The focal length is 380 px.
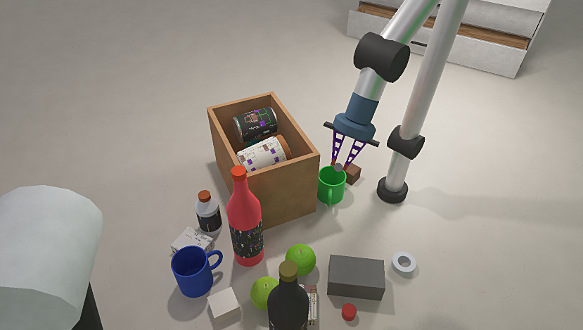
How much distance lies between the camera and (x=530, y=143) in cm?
128.1

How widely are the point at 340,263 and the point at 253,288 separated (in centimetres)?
20.7

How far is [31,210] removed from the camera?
0.378m

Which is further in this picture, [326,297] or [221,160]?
[221,160]

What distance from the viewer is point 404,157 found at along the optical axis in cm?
97.8

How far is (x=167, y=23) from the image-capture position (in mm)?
1945

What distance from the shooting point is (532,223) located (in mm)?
1037

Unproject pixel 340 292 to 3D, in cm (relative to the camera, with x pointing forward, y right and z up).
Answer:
(86.8, 11.2, -29.4)

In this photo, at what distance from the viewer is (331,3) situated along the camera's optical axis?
214.4 cm

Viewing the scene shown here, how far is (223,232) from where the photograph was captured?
3.310 ft

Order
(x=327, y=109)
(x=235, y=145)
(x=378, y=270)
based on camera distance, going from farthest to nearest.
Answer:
(x=327, y=109) → (x=235, y=145) → (x=378, y=270)

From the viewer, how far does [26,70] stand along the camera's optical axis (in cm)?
160.5

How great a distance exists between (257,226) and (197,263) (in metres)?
0.196

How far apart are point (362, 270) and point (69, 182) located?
89.9 centimetres

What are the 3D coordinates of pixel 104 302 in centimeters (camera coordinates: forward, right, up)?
(86.7, -43.2, -31.7)

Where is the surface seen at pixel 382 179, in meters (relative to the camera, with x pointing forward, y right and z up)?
(1.105, 0.269, -0.044)

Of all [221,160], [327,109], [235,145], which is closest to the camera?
[221,160]

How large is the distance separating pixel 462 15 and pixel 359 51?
27.8cm

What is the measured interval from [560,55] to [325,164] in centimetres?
133.1

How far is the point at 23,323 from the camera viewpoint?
36.5cm

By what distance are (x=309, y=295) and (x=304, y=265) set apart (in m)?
0.066

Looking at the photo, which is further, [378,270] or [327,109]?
[327,109]
